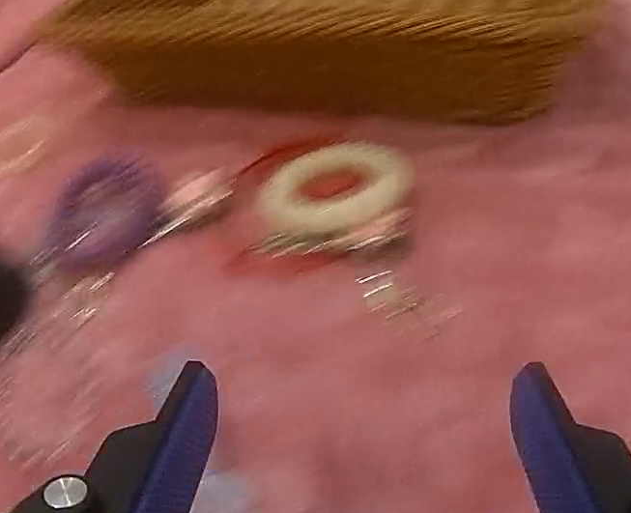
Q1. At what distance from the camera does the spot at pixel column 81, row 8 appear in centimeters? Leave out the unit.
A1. 30.7

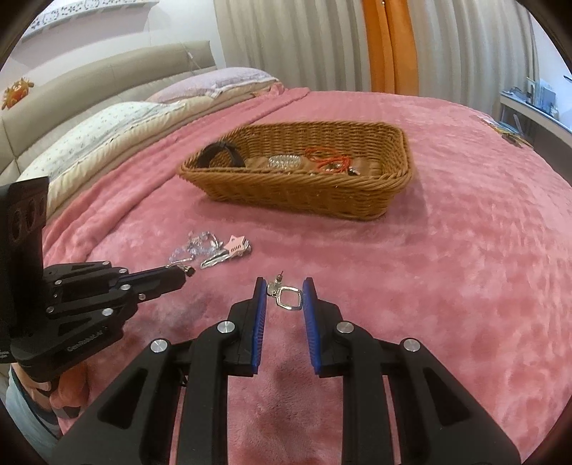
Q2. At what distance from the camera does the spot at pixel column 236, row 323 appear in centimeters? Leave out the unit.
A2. 8.5

